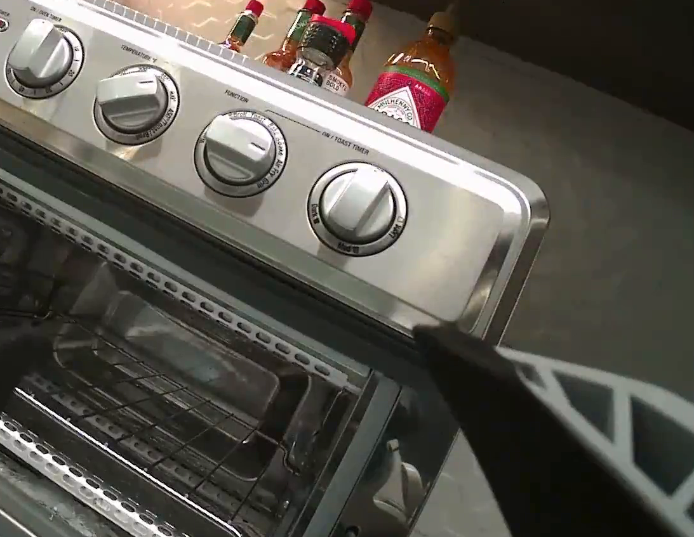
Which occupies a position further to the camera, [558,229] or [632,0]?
[558,229]

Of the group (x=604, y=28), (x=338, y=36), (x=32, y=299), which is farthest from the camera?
(x=604, y=28)

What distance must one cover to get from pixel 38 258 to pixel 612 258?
0.601 m

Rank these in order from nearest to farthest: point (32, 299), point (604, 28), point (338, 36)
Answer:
point (32, 299)
point (338, 36)
point (604, 28)

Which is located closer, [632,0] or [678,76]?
[632,0]

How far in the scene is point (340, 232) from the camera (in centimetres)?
31.9

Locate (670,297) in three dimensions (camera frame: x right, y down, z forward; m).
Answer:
(0.356, 0.035, 0.710)

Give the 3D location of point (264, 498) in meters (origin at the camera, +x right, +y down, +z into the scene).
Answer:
(-0.043, 0.128, 0.349)

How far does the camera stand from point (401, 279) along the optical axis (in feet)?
1.049

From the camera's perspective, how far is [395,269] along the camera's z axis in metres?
0.320

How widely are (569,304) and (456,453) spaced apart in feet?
0.660

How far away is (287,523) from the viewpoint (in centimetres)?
33.3

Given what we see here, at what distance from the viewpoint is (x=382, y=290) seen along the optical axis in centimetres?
32.0

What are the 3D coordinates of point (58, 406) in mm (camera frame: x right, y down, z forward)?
(-179, 92, 375)

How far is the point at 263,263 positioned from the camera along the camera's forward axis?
328mm

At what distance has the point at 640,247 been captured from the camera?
28.22 inches

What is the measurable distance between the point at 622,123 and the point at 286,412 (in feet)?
1.888

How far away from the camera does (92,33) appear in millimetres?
342

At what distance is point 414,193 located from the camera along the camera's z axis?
0.325 m

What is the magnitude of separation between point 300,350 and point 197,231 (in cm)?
8.5

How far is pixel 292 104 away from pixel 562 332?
0.480 meters

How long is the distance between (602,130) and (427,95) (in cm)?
29.5

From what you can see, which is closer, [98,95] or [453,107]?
[98,95]
